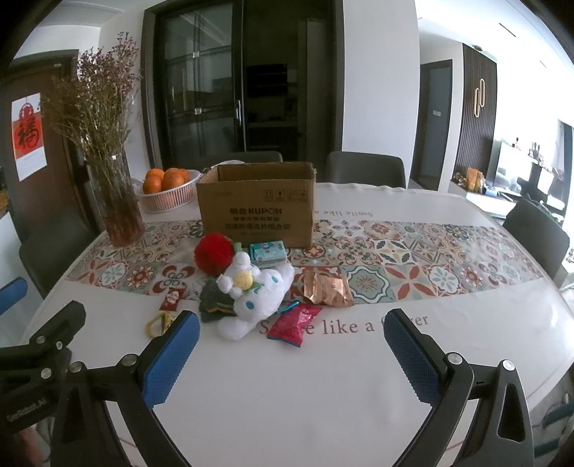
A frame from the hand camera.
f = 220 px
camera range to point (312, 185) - 40.3 cm
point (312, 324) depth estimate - 31.7 cm
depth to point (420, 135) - 295.0 cm
